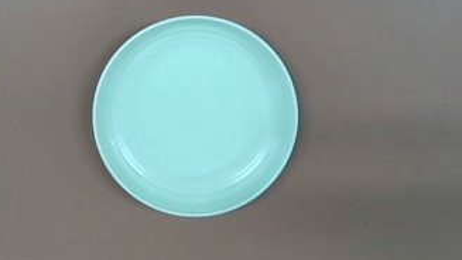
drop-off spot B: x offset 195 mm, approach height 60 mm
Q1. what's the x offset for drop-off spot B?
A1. 195 mm

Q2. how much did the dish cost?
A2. Can't tell from the photo.

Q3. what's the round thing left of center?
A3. It's a plate with a raised rim, seen from above.

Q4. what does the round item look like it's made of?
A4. It looks like glossy plastic or glazed ceramic.

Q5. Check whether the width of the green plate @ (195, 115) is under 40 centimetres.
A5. yes

